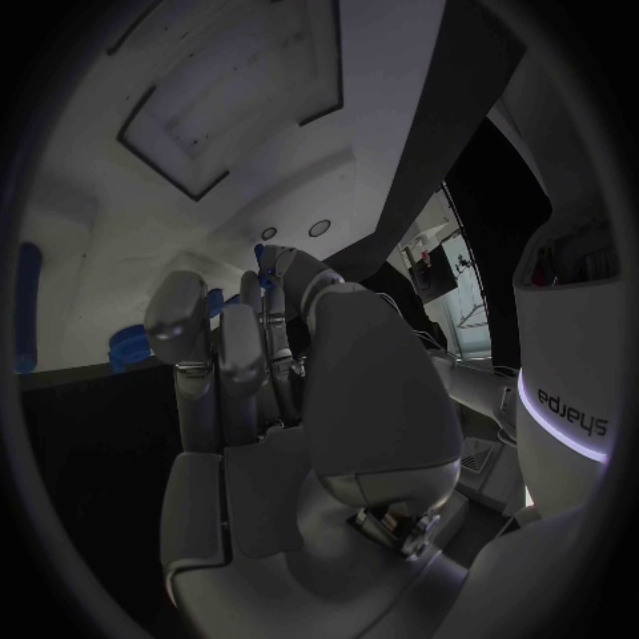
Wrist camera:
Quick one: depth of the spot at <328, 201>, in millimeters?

128 millimeters or so.

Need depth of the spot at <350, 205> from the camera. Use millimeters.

Roughly 148 millimeters from the viewpoint.

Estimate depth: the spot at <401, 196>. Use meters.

Around 0.177 meters.

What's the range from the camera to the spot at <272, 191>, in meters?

0.094 meters.

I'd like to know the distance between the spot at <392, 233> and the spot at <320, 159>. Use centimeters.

Estimated: 25.6 centimeters.

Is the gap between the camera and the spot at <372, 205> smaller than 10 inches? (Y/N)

Y.

